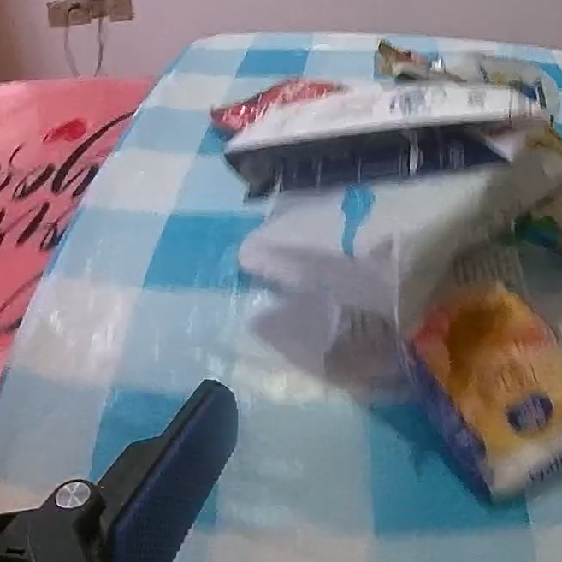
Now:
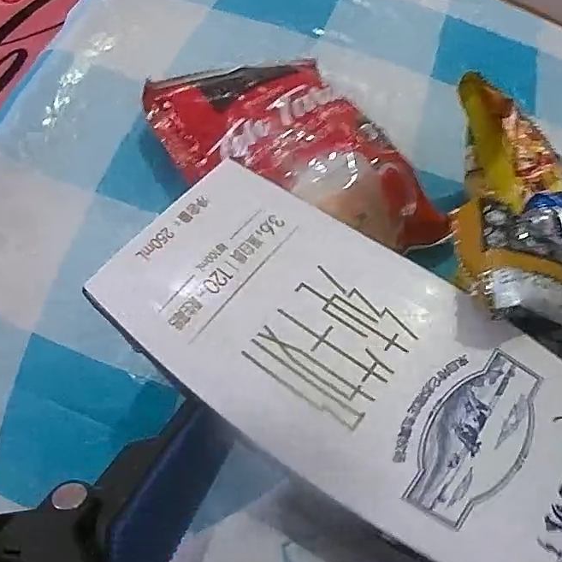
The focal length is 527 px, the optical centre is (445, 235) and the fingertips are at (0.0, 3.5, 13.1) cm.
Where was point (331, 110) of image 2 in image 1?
[314, 85]
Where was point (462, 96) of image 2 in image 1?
[379, 54]
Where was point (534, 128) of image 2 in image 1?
[423, 58]
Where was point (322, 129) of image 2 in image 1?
[311, 94]
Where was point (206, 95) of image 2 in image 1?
[244, 105]
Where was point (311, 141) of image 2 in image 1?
[306, 99]
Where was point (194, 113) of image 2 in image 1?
[242, 107]
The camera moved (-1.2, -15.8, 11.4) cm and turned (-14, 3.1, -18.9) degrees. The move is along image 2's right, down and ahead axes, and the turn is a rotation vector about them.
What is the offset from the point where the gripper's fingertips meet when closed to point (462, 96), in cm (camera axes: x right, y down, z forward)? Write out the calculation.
In image 1: (379, 54)
Lens distortion: small
With the camera's turn undone = (379, 54) rotated by (14, -3.1, 18.9) degrees = (434, -125)
Parallax in y = -125 - 96 = -221 px
Pixels from centre = -125 - 235 = -360 px
Depth = (focal length × move down - pixels from centre × move ahead) / parallax = (527 × (-15.8) - (-360) × 11.4) / (-221) = (-8326.6 - (-4104)) / (-221) = -4222.6 / (-221) = 19.1 cm
Right of the camera ≈ 0.6 cm
Down from the camera ≈ -5.2 cm
Offset = (right, down, depth) - fingertips = (0.6, -5.2, 19.1) - (0.0, 3.5, 13.1) = (0.6, -8.7, 6.0) cm
Is that point where the fingertips would close? no
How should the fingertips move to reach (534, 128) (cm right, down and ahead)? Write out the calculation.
In image 1: (423, 58)
Lens distortion: small
With the camera's turn undone = (423, 58) rotated by (14, -3.1, 18.9) degrees = (479, -101)
Parallax in y = -101 - 128 = -229 px
Pixels from centre = -101 - 235 = -336 px
Depth = (focal length × move down - pixels from centre × move ahead) / parallax = (527 × (-15.8) - (-336) × 11.4) / (-229) = (-8326.6 - (-3830.4)) / (-229) = -4496.2 / (-229) = 19.6 cm
Right of the camera = (x - centre x) × depth / focal length = (534 - 445) × 19.6 / 527 = 3.3 cm
Down from the camera = (y - centre y) × depth / focal length = (128 - 235) × 19.6 / 527 = -4.0 cm
Offset = (right, down, depth) - fingertips = (3.3, -4.0, 19.6) - (0.0, 3.5, 13.1) = (3.3, -7.5, 6.5) cm
Is that point where the fingertips would close? no
